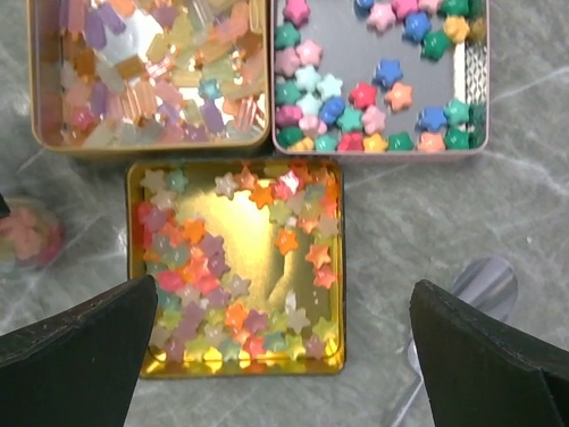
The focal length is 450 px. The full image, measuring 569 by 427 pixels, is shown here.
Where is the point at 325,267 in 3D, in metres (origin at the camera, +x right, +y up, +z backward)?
(0.035, -0.047, -0.385)

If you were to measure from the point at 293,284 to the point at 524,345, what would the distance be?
30.1 cm

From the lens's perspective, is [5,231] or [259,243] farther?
[259,243]

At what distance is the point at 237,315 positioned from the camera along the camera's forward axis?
0.38 metres

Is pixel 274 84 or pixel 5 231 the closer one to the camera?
pixel 5 231

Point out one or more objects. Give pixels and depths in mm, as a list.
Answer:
- metal scoop (491, 285): 392 mm

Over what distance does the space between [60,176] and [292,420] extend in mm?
299

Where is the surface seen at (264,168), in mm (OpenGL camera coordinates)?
(-17, 38, -384)

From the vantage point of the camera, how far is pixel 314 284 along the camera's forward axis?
0.39 metres

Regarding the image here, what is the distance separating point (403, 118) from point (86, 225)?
0.963 feet

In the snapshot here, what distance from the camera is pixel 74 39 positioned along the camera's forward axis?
38.8 cm

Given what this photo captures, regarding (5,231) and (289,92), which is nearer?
(5,231)

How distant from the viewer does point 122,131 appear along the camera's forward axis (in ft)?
1.27

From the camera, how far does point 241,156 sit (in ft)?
1.24

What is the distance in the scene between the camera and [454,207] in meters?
0.40

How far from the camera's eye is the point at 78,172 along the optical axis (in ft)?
1.31

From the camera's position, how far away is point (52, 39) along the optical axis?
0.38 m

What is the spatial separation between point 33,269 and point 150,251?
0.11 m
